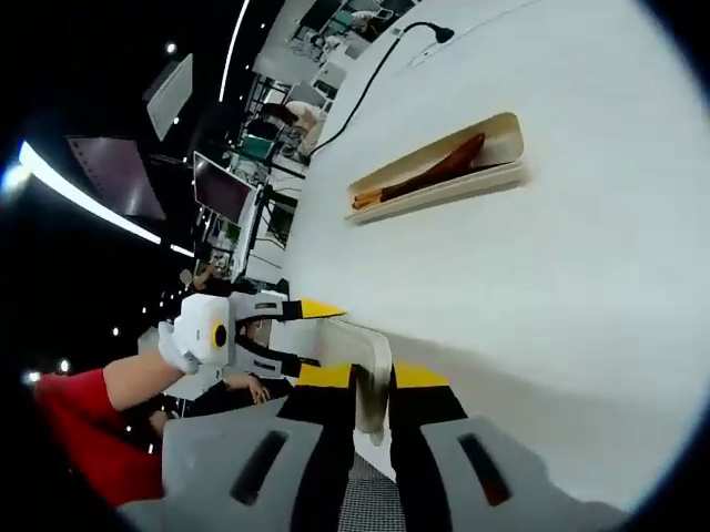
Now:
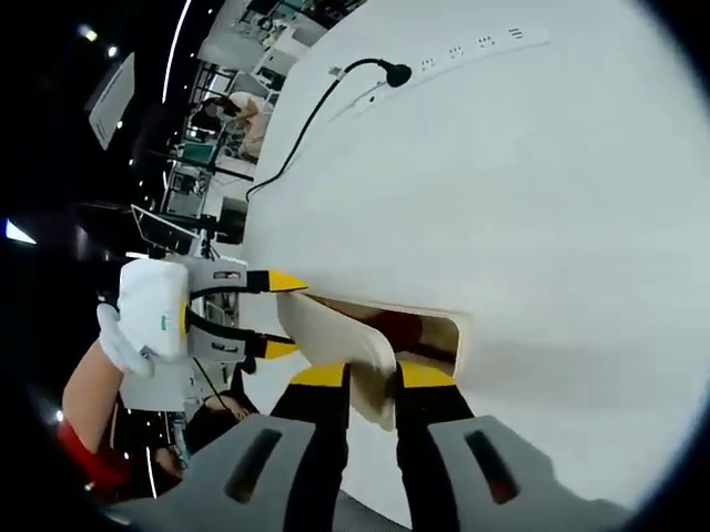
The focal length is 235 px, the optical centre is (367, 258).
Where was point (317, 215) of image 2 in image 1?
[380, 134]
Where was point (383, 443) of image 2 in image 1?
[445, 335]
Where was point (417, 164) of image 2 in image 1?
[464, 72]
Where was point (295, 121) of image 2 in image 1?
[358, 92]
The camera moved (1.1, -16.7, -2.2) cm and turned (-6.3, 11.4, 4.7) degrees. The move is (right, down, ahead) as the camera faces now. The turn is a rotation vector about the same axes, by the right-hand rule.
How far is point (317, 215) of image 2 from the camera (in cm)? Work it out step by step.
In image 1: (380, 134)
Lens distortion: too large to triangulate
Estimated depth ~ 32.7 cm
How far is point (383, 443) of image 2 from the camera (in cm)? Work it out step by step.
In image 1: (445, 335)
Lens distortion: too large to triangulate
Estimated depth ~ 19.6 cm
